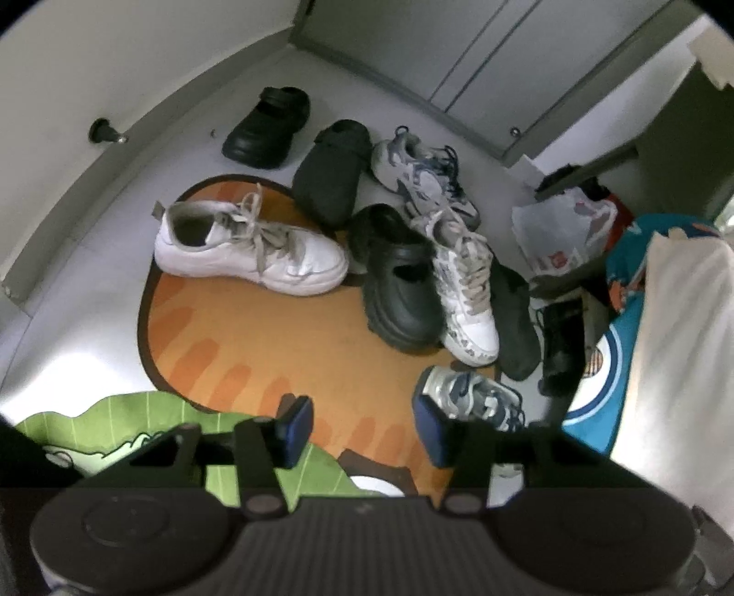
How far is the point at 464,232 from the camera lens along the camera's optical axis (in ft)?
1.802

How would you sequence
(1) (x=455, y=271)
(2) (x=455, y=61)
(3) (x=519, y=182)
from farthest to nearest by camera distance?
(3) (x=519, y=182), (2) (x=455, y=61), (1) (x=455, y=271)

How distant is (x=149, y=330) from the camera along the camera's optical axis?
40.9 cm

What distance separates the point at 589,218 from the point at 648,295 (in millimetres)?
334

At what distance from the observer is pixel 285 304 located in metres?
0.499

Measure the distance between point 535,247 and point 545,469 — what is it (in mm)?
795

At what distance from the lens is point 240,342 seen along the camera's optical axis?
0.459 meters

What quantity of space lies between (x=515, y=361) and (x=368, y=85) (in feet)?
2.591

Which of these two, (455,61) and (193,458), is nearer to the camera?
(193,458)

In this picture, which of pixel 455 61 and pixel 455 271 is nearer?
pixel 455 271

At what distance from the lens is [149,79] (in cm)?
37.0

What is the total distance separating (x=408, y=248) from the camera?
0.488m

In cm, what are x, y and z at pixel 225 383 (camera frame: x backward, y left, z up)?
(-43.6, 18.9, -8.7)

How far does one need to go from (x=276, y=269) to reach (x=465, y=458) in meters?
0.400

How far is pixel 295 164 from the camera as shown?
588 millimetres

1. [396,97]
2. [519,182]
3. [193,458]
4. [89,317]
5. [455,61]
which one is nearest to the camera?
[193,458]

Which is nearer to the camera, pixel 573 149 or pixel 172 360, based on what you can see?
pixel 172 360

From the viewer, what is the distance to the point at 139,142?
44.2 cm

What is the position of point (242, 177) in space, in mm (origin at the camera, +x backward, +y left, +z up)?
(-530, 210, 251)

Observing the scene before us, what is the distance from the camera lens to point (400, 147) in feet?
1.870

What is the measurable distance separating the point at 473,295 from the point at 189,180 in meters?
0.528

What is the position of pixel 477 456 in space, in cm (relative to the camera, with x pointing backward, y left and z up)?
(-7.8, -2.9, -3.5)

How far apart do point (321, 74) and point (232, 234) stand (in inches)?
24.88
